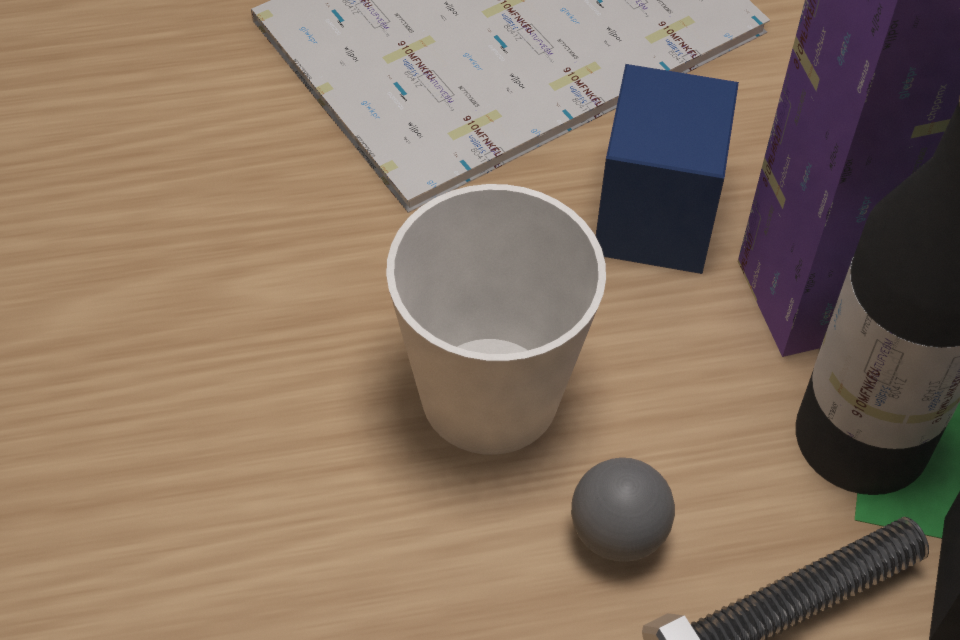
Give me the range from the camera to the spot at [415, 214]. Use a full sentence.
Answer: Relative to the camera, the spot at [415, 214] sits at a depth of 0.649 m.
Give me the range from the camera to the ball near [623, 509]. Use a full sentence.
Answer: Relative to the camera, the ball near [623, 509] sits at a depth of 0.635 m.
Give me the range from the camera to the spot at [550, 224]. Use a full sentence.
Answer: Relative to the camera, the spot at [550, 224] sits at a depth of 0.662 m.
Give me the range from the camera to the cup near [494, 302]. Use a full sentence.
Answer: Relative to the camera, the cup near [494, 302] sits at a depth of 0.707 m.
